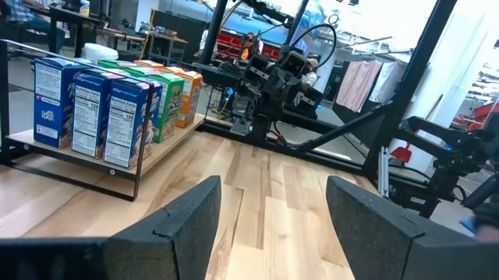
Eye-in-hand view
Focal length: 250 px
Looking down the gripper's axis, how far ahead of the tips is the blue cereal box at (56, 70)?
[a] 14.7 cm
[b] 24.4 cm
[b] 24.4 cm
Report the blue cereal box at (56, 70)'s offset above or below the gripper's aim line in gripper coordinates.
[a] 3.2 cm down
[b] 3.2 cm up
[b] 3.2 cm up
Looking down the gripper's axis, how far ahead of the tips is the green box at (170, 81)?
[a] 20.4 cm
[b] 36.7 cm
[b] 36.7 cm
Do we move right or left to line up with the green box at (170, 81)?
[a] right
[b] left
[b] left
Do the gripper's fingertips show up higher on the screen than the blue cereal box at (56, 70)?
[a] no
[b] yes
[a] no
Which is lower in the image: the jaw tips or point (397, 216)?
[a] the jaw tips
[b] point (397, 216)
[b] point (397, 216)
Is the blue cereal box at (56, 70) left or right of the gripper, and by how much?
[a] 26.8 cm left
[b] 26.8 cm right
[a] 26.8 cm left
